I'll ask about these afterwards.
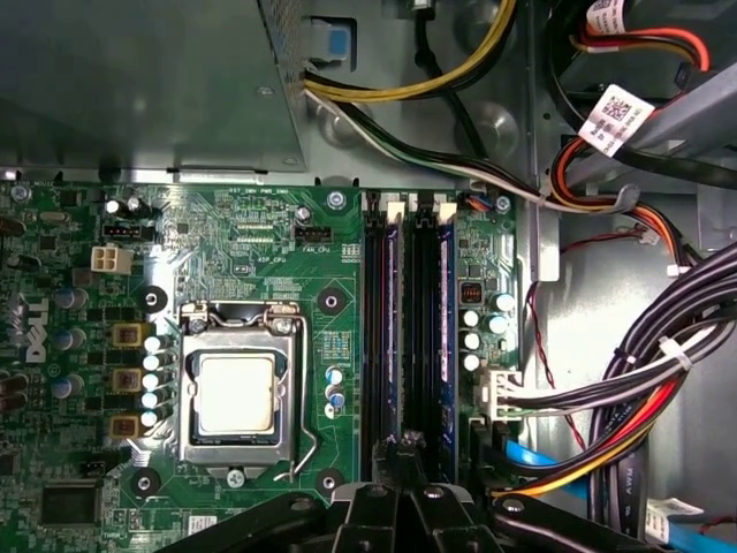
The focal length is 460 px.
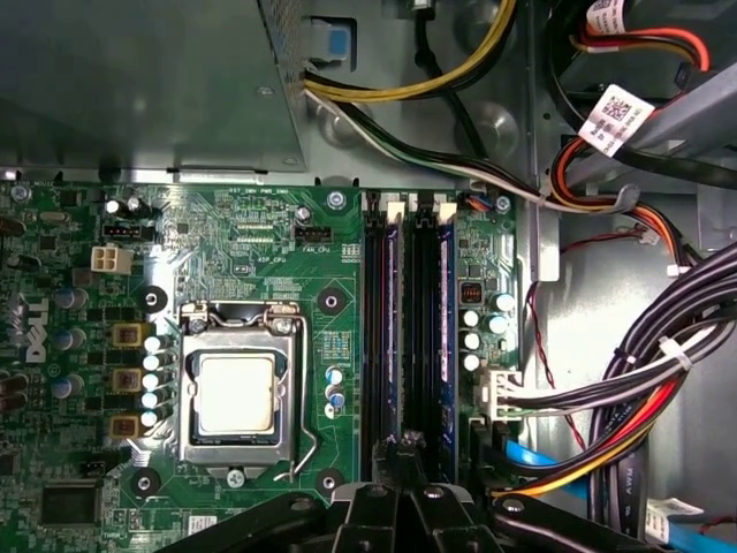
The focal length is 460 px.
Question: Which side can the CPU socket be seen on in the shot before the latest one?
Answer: left

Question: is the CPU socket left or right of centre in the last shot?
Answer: left

